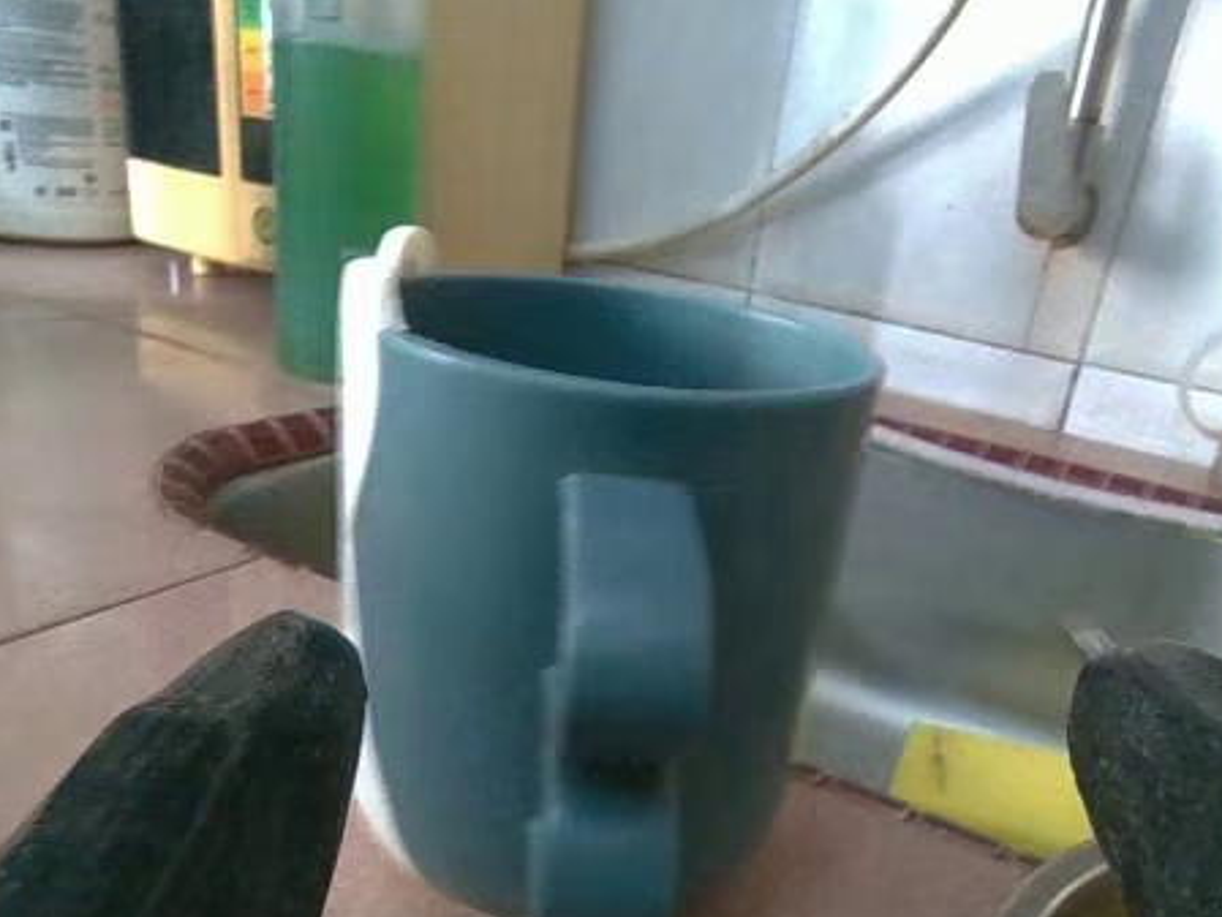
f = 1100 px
Input: Estimate the mug located at 597,482's real width, not how big it looks in the image. [cm] Digits only.
Output: 6.9
Input: Where along the depth axis is the mug located at 597,482, counting from the camera (cm)? Digits only.
Output: 12.8
Input: What would the mug located at 597,482 measure tip to tip (cm)? Digits only.
Output: 11.2
